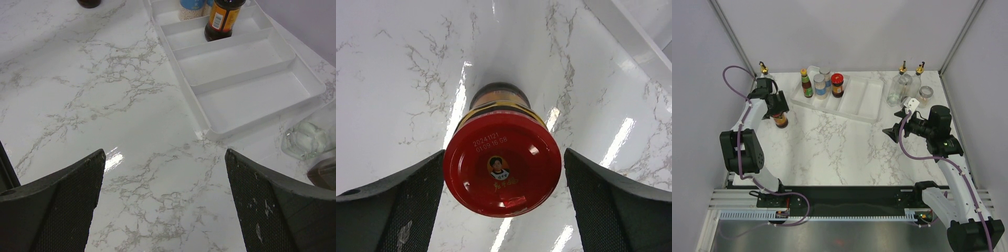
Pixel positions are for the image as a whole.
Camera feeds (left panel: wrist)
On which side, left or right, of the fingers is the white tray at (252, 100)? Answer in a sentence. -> Aligning the TCP with the white tray at (252, 100) requires a shift to the right.
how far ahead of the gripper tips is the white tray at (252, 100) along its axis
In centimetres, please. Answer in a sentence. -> In the pointing direction, the distance still to close between the jaws and the white tray at (252, 100) is 24.8 centimetres.
